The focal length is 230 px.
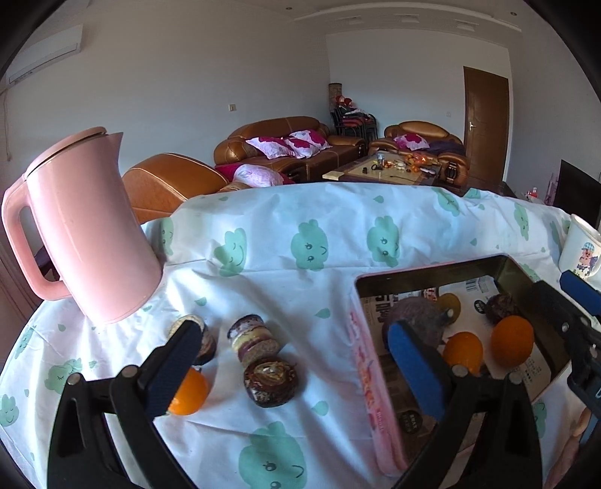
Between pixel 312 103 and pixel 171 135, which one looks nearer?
pixel 171 135

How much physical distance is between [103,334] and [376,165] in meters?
2.023

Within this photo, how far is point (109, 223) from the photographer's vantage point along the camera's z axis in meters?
0.188

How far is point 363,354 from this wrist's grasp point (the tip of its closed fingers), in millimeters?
57

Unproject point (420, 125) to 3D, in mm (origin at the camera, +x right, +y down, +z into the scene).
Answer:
(2127, -2199, 2955)

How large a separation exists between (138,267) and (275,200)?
19.5 cm

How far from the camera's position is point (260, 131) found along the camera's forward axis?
2458 millimetres

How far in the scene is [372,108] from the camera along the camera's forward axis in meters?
3.495

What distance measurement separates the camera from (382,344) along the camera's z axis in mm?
171

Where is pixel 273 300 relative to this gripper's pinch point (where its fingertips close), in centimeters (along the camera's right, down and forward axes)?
(-2.1, 0.9, 9.9)

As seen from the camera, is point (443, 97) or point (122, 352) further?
point (443, 97)

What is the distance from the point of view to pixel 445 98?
2636mm

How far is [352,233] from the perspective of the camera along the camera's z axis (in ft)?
0.900

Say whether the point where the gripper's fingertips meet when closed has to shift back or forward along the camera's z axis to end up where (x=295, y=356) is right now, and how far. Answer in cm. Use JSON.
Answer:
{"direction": "forward", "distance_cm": 3.6}

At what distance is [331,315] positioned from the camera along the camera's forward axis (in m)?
0.204

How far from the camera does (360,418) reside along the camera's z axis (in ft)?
0.410

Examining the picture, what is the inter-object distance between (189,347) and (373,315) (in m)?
0.157

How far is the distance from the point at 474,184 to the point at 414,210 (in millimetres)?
4017

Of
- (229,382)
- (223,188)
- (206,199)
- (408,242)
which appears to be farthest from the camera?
(223,188)

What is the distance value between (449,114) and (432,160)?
211.8 centimetres

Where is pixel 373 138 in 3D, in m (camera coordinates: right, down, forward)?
(1.462, -2.192, 3.653)

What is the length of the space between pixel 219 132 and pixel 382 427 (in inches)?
112.19

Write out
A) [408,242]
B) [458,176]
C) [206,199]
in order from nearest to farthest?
[408,242] < [206,199] < [458,176]

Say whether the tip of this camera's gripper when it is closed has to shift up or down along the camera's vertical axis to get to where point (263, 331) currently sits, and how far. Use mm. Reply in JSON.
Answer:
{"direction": "down", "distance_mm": 21}

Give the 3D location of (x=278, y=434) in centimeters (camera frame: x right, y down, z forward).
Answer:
(-1.1, 11.9, 12.1)

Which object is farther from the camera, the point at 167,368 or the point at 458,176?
the point at 458,176

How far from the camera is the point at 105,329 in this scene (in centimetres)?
20.0
